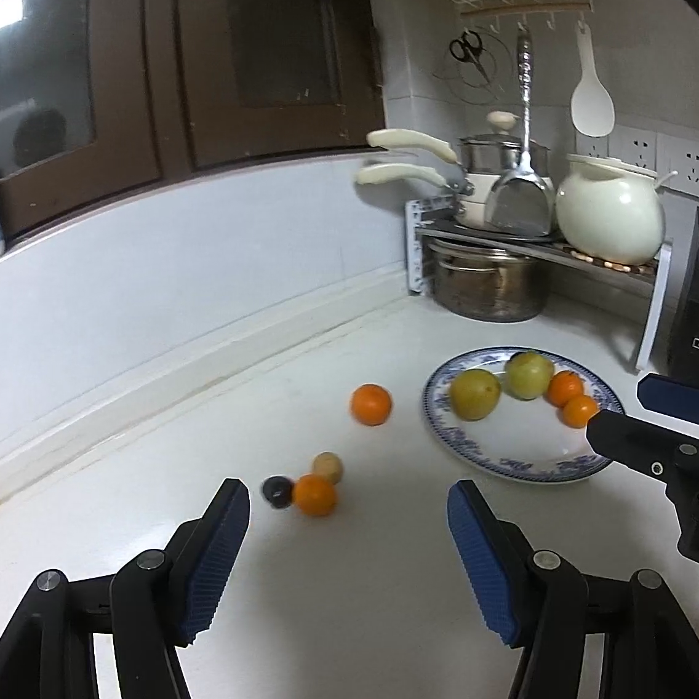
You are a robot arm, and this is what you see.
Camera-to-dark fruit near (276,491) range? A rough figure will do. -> The depth is 0.28 m.
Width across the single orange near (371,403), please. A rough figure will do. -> Somewhere near 0.04 m.
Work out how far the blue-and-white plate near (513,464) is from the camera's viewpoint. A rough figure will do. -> Looks like 0.29 m.
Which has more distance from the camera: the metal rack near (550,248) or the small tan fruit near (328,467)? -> That would be the metal rack.
